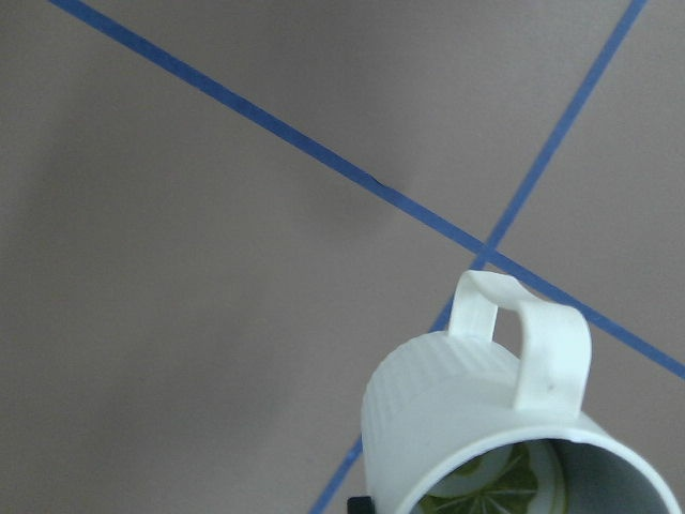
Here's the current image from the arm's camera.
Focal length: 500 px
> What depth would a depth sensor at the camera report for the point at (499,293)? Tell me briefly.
That's 17.2 cm.
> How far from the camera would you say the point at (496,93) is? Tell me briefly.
Depth: 34.5 cm.
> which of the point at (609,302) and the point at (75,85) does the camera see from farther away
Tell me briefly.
The point at (609,302) is more distant.
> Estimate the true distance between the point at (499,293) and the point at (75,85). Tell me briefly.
Roughly 29.0 cm in a straight line.
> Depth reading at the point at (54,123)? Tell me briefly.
Estimated at 31.5 cm.
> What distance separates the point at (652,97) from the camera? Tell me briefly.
Estimated at 35.9 cm.
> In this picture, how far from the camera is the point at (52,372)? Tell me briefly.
Maybe 34.3 cm.
